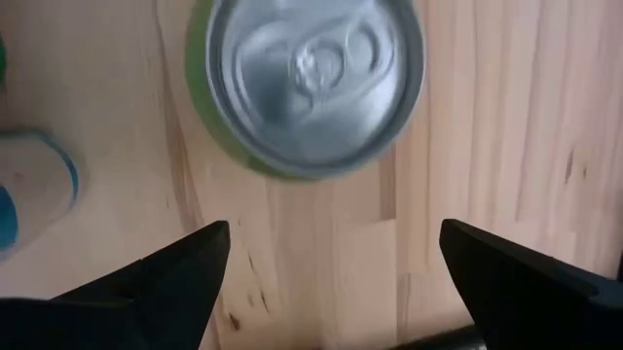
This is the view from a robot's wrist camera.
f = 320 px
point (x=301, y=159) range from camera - 8.1 in
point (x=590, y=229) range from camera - 11.4 in
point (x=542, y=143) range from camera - 10.0 in
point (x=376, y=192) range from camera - 8.8 in
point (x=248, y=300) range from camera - 8.6 in
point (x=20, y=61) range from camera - 6.2 in
